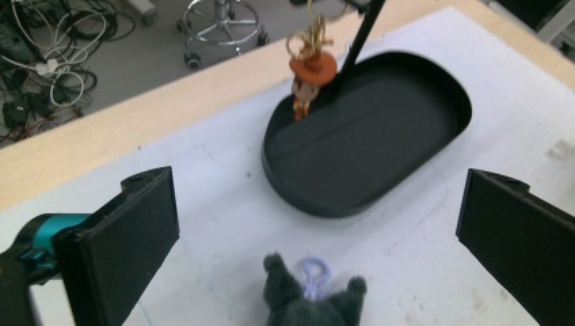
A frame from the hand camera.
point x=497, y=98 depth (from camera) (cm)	44
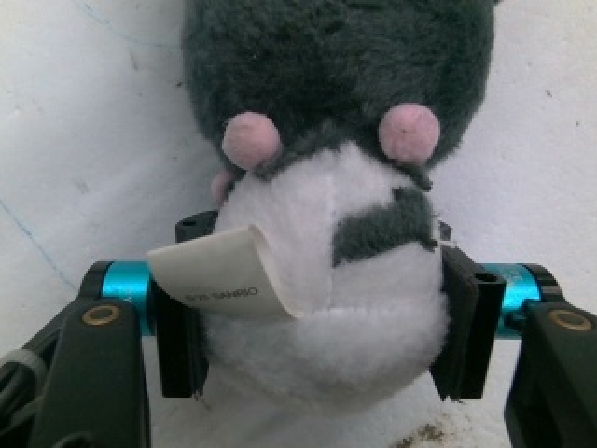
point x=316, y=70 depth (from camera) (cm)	7
